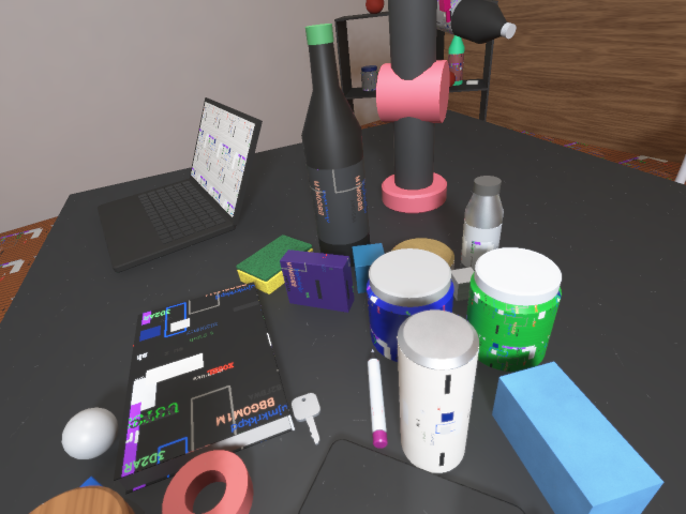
I'd like the distance from the camera to the can at 435,388.
a. 16.1 centimetres
b. 24.5 centimetres
Answer:
b.
Estimate depth: the key at 308,412.
a. 22.4 centimetres
b. 36.2 centimetres
Answer:
b.
What's the z-distance of the bottle at 475,20 from the camera?
a. 55.1 centimetres
b. 90.9 centimetres
c. 20.2 centimetres
d. 33.3 centimetres
Answer:
b.
